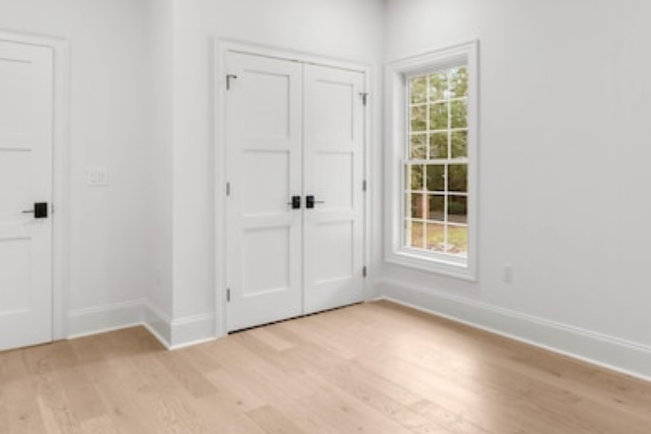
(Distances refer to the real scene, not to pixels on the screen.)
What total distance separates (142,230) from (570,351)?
10.9ft

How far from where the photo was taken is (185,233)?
381 centimetres

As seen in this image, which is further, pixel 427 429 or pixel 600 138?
pixel 600 138

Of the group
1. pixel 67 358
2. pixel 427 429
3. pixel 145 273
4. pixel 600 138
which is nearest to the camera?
pixel 427 429

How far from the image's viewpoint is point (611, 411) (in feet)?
7.95

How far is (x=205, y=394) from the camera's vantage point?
296cm

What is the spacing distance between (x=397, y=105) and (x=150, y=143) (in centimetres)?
210

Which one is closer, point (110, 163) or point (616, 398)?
point (616, 398)

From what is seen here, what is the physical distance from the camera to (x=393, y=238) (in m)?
4.67

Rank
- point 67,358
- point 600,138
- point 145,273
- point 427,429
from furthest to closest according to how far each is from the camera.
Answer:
point 145,273, point 67,358, point 600,138, point 427,429

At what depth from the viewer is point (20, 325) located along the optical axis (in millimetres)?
3915

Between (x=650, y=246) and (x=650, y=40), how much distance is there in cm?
121

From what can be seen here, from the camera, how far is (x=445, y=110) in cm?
425

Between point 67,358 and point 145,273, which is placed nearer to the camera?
point 67,358

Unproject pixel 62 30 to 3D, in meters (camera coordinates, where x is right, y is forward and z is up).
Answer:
(-1.86, 3.89, 1.36)

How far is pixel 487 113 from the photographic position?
3640mm

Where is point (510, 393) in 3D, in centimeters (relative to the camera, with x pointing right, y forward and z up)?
(102, 271, -97)

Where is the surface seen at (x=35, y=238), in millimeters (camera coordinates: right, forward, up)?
(-1992, 3924, -134)

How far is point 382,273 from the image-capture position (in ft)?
15.7

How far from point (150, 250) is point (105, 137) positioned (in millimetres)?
936

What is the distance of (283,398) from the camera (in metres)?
2.85

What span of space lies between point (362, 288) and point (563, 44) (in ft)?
8.93

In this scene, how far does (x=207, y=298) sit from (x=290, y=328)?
66 centimetres
